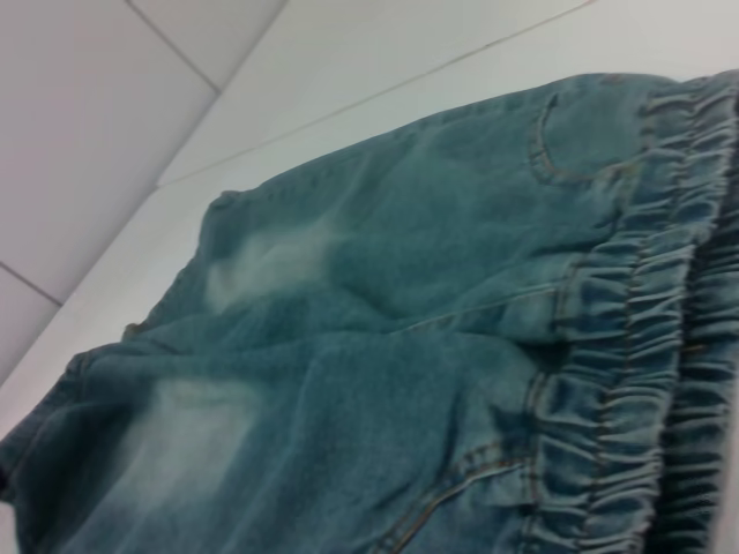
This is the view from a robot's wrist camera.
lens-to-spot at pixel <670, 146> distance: 26.3cm
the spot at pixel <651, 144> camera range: 27.3cm
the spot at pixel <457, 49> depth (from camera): 55.7cm
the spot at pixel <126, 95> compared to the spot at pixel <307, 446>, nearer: the spot at pixel <307, 446>
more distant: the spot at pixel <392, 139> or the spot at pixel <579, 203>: the spot at pixel <392, 139>
